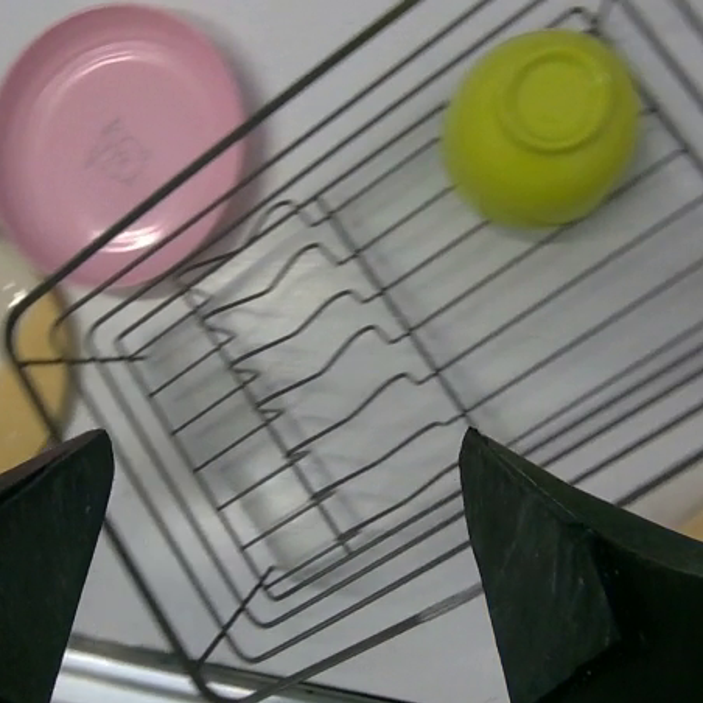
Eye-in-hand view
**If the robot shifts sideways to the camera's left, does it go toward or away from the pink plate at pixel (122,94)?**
toward

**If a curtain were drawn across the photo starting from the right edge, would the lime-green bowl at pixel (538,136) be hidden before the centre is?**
yes

